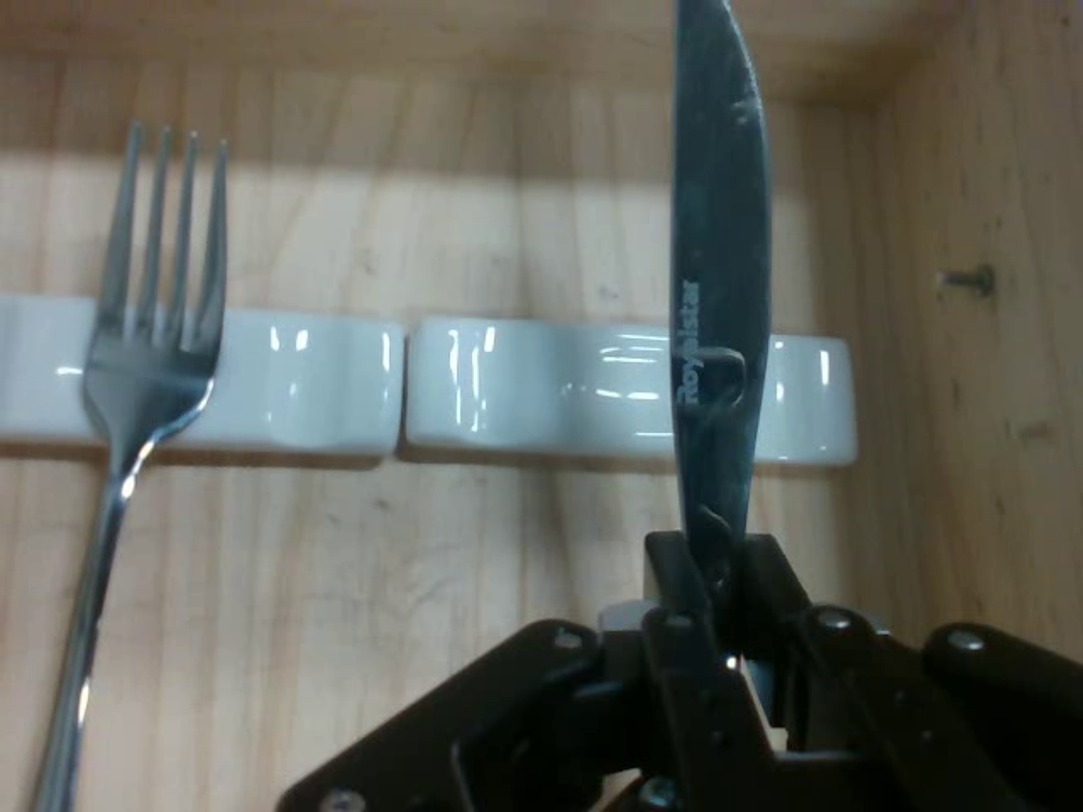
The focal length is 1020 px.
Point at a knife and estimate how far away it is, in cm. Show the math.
Pixel: (718, 256)
Edges: (670, 307), (769, 307)
Apparent size = 769 - 670 = 99 px
Real size ~ 1.6 cm
Distance = focal length * real size / apparent size = 1020 * 1.6 / 99 = 16.5 cm
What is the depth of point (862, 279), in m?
0.285
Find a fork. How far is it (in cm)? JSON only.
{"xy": [144, 374], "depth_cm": 23.4}
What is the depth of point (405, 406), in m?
0.251
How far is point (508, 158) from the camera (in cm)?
27.8
